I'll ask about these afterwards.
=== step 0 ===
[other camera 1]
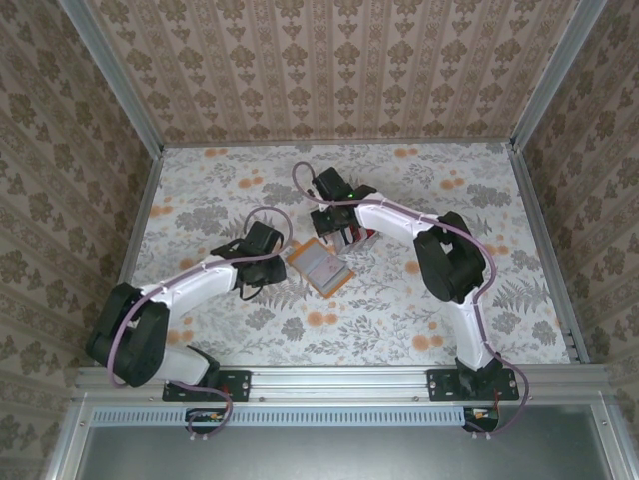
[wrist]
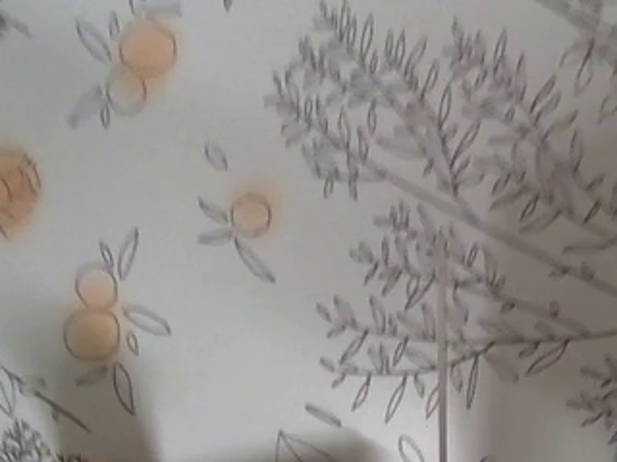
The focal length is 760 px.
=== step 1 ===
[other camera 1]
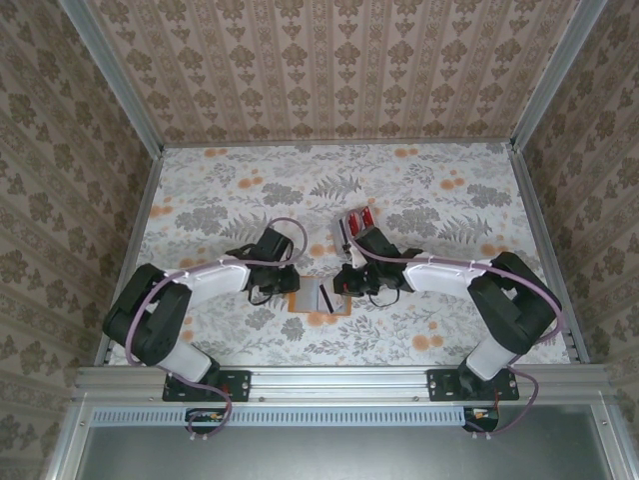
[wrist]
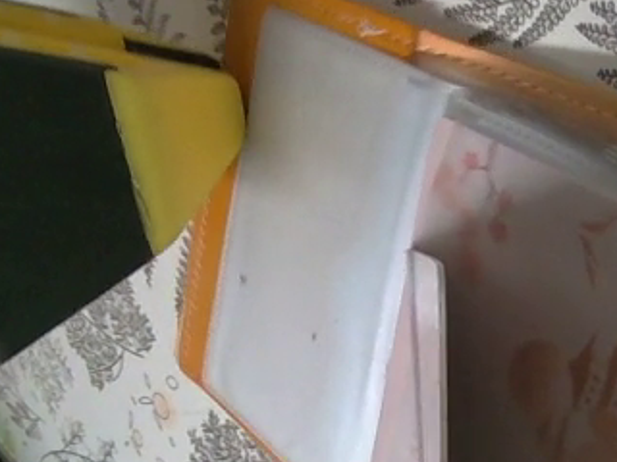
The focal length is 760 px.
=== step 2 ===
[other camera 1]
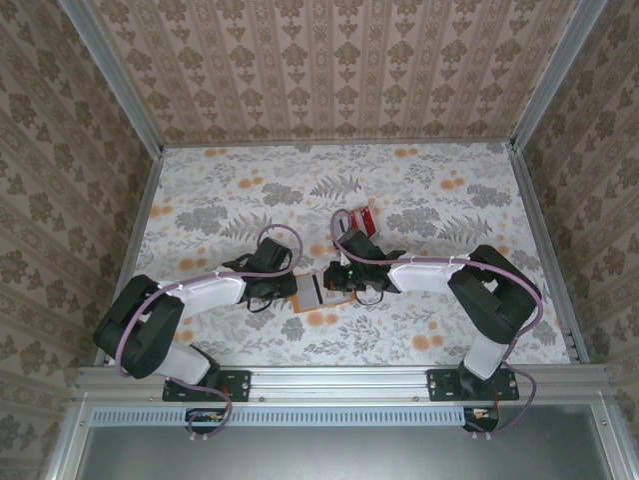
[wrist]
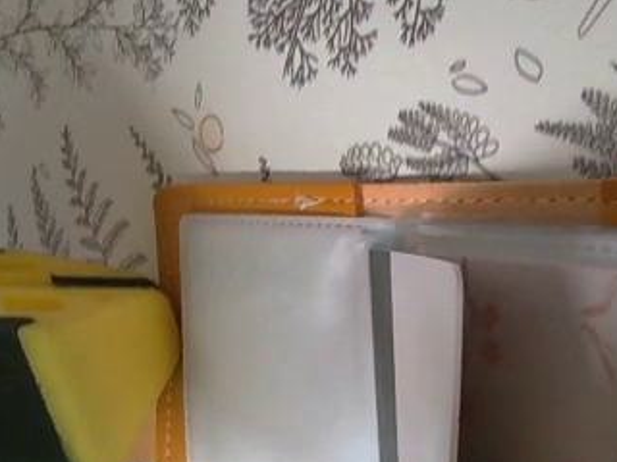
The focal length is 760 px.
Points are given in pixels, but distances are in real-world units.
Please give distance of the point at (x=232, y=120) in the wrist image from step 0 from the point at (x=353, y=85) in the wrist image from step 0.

1.0 in

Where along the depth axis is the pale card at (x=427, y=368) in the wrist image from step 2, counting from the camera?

4.2 in

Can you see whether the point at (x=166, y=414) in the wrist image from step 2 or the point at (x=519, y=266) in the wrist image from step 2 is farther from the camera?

the point at (x=166, y=414) in the wrist image from step 2

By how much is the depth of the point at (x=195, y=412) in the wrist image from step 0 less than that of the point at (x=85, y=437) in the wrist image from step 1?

5.6 in

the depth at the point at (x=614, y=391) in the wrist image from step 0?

5.2 in

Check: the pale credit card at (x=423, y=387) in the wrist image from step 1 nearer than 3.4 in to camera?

no

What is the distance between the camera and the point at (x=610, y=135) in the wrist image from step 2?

3.8 in

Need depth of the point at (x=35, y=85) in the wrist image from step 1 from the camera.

5.2 in

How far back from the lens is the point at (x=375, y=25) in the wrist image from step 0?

6.0 in

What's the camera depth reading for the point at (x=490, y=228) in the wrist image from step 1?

4.3 in

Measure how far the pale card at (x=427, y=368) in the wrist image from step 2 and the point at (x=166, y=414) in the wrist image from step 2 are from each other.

3.3 in

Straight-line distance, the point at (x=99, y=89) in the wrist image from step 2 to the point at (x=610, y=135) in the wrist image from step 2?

4.9 in

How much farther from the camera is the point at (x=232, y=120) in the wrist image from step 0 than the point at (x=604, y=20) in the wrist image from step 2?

2.5 in

